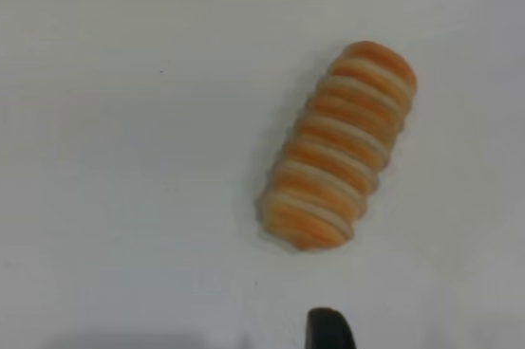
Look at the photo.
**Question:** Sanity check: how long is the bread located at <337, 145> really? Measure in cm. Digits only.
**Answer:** 12.0

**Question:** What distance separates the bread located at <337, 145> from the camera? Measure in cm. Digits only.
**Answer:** 31.5

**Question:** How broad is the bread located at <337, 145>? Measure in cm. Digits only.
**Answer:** 5.7

